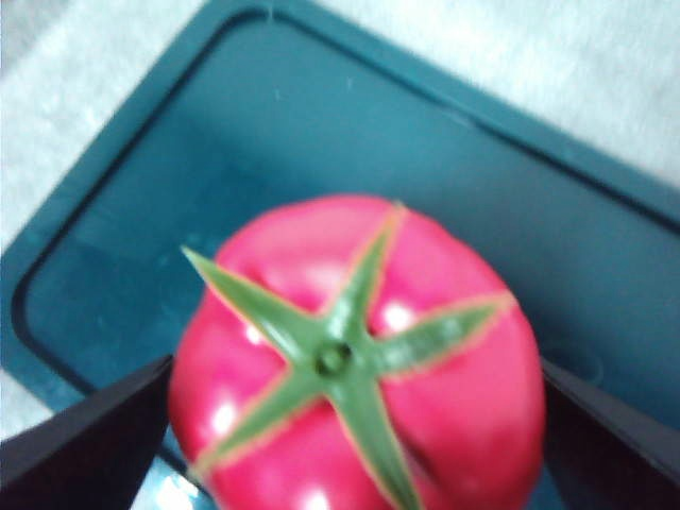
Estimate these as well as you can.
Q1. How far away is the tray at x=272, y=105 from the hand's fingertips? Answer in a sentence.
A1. The gap from the gripper tips to the tray is around 3.8 inches.

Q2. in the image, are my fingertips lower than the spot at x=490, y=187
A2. Yes.

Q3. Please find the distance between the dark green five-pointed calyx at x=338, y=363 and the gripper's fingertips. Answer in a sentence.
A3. The distance from the fingertips to the dark green five-pointed calyx at x=338, y=363 is 1.8 inches.

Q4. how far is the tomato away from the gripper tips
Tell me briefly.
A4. Distance from the fingertips to the tomato: 1.8 inches.

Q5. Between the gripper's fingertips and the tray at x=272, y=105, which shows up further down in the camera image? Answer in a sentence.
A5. The gripper's fingertips are further down in the camera image.

